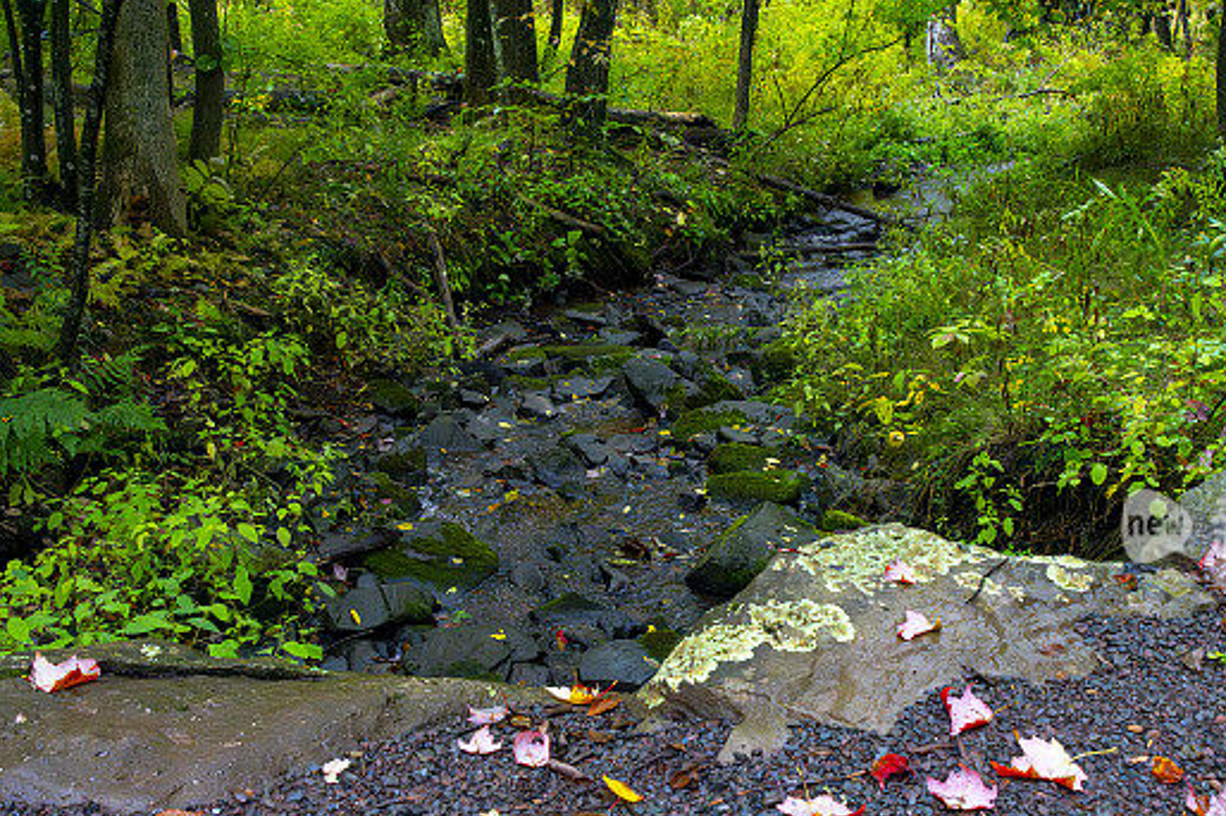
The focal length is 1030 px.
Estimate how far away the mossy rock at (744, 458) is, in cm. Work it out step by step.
Edge pixels: (708, 460), (772, 454)
True span ≈ 39.1 cm
Apparent span = √((772 − 708)² + (460 − 454)²) = 64 px
Depth = focal length × true span ÷ apparent span = 1030 × 39.1 ÷ 64 = 629.3 cm
